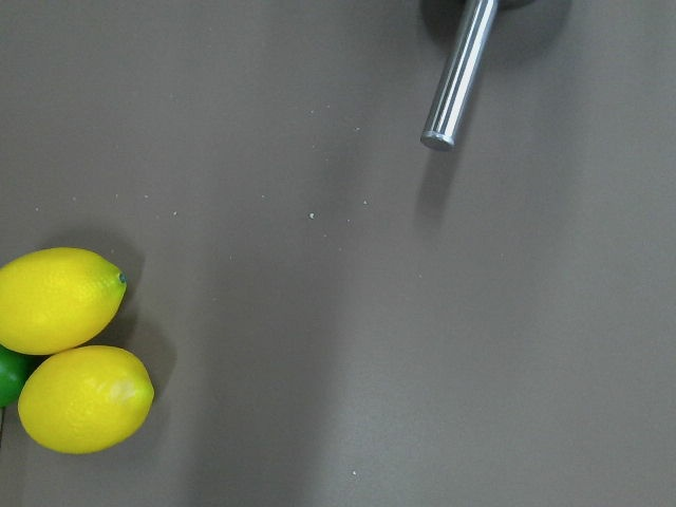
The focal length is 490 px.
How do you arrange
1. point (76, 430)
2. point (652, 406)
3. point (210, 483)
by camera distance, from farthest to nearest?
1. point (210, 483)
2. point (652, 406)
3. point (76, 430)

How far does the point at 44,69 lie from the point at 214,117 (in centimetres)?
13.6

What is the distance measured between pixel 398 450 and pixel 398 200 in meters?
0.167

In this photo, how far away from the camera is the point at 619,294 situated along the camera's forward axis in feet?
1.015

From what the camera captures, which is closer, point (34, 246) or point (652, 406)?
point (652, 406)

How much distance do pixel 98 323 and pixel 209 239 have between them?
0.089 metres

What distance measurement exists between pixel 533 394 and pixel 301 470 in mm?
163

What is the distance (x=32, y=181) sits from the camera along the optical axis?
0.357m

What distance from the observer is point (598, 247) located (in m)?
0.311

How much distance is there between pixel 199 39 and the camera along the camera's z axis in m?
0.343

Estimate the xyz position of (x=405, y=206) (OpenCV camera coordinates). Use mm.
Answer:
(44, -30, 326)

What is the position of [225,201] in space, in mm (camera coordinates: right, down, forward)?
(-79, -35, 340)

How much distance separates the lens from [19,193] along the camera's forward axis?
1.177 feet

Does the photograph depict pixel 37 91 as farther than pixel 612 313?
Yes

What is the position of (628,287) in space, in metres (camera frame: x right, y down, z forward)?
(0.183, 0.023, 0.309)

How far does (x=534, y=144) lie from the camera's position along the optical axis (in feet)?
1.035

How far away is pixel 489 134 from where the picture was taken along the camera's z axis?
0.319 m

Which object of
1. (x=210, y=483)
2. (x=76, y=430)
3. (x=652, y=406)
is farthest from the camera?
(x=210, y=483)

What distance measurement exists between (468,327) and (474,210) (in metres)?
0.077

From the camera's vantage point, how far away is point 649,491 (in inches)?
12.10

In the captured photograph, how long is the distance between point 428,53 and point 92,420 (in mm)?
311

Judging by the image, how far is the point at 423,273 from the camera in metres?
0.324

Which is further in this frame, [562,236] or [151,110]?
[151,110]
